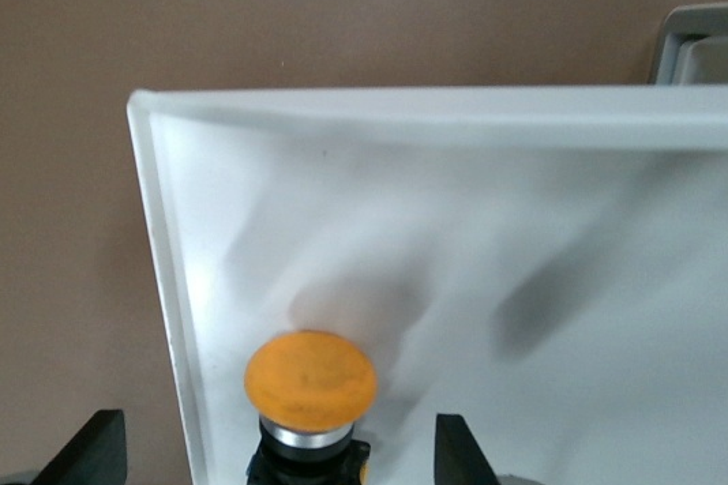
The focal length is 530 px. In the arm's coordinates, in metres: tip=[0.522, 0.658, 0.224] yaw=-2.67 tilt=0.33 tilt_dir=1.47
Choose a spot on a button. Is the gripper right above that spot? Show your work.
Button: pixel (310, 378)
Where the gripper would land: (286, 422)
Gap right in the image ≈ 0.006 m
Gap up in the image ≈ 0.010 m
Image right, in the arm's axes = (cos(yaw), sin(yaw)) = (cos(-2.67), sin(-2.67)) = (-0.891, -0.454)
Image up, in the arm's axes = (-sin(yaw), cos(yaw)) = (0.454, -0.891)
Move = gap right × image right + gap up × image up = 0.006 × (-0.891, -0.454) + 0.010 × (0.454, -0.891) = (-0.001, -0.012) m
Goal = tip + move = (0.522, 0.658) + (-0.001, -0.012) = (0.521, 0.646) m
Length of the move = √((-0.001)² + (-0.012)²) = 0.012 m
Lined up (within 0.02 m)? 0.012 < 0.02, so yes
